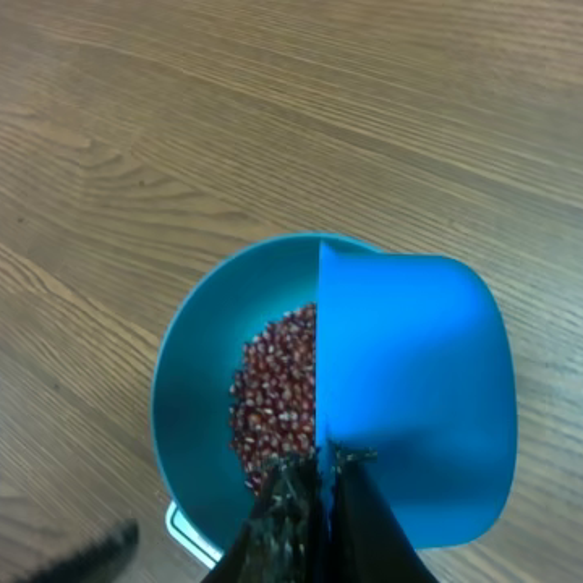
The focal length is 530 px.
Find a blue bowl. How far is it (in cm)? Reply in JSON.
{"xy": [261, 284], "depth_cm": 31.0}
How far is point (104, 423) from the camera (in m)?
0.409
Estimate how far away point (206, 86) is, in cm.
45.0
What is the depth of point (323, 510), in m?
0.075
